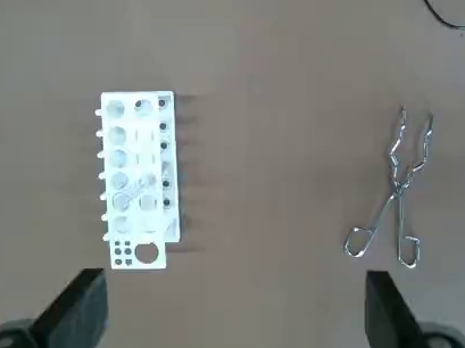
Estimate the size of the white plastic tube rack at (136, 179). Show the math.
Physical size: about 22.1 cm
Edges: (134, 92), (144, 269)
Size in pixels = sqrt((144 - 134)^2 + (269 - 92)^2) = 177 px
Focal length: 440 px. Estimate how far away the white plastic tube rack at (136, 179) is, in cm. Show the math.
Depth = focal length * physical size / size in pixels = 440 * 22.1 / 177 = 54.9 cm
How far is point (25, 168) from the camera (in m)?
0.642
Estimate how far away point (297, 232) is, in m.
0.649
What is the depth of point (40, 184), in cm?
64.5
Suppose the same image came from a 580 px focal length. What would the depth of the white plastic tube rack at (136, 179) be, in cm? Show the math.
Depth = focal length * physical size / size in pixels = 580 * 22.1 / 177 = 72.4 cm
